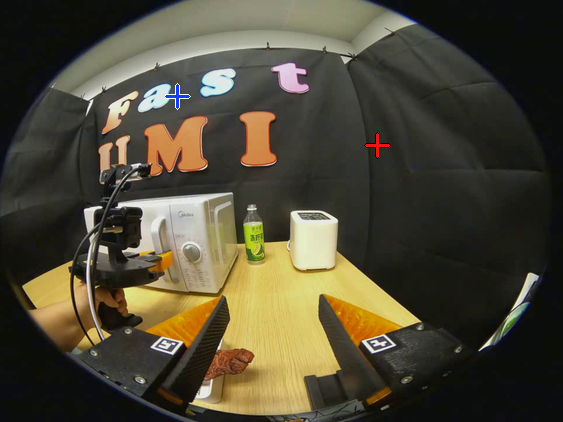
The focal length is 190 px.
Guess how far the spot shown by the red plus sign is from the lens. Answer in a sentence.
The spot shown by the red plus sign is at a depth of 727 millimeters.
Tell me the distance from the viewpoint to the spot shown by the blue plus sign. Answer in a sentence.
The spot shown by the blue plus sign has a depth from the camera of 650 millimeters.
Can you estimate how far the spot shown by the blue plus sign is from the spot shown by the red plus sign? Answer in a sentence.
The actual distance between the spot shown by the red plus sign and the spot shown by the blue plus sign is close to 1009 millimeters.
